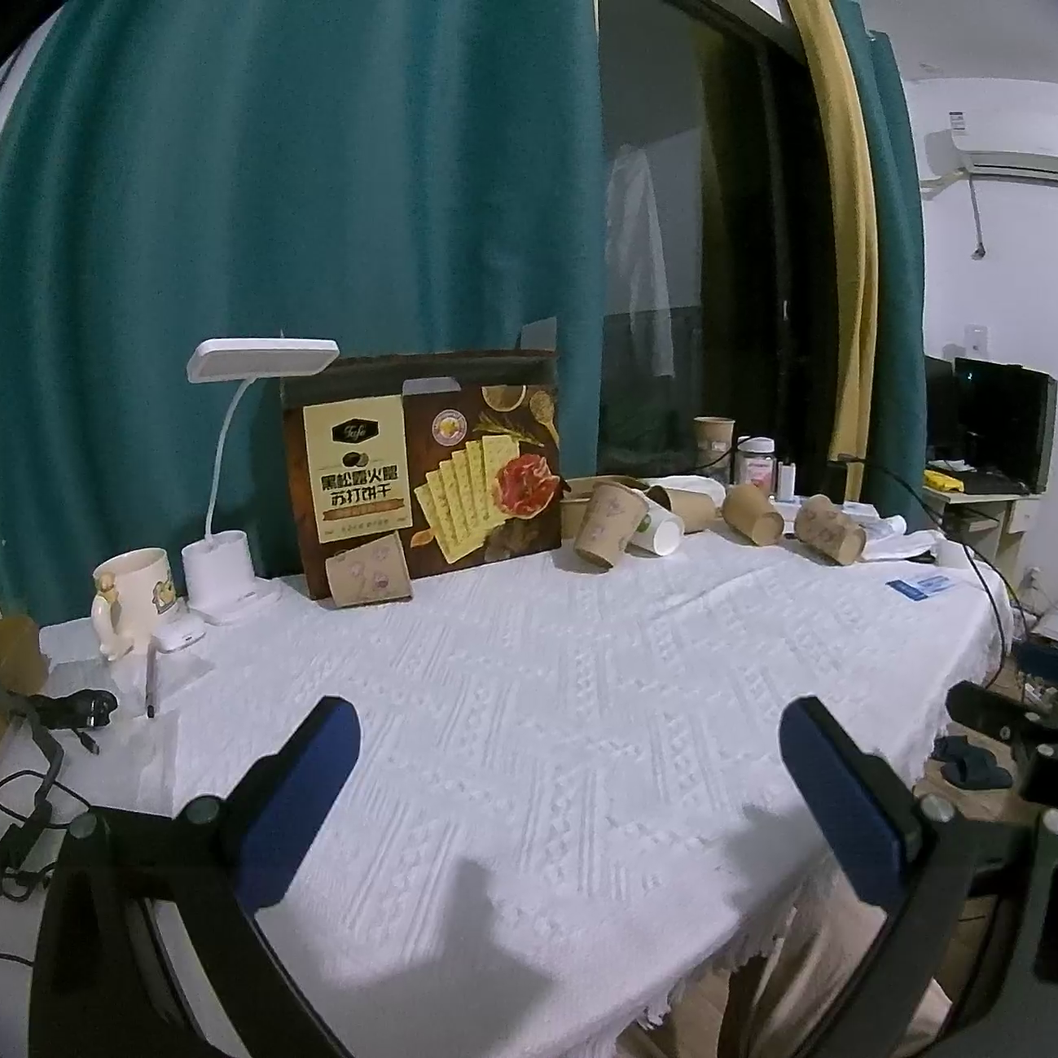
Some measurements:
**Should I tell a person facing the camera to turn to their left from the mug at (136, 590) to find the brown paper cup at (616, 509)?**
Yes

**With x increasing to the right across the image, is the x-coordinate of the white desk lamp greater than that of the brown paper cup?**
No

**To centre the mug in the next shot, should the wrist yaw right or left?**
Left

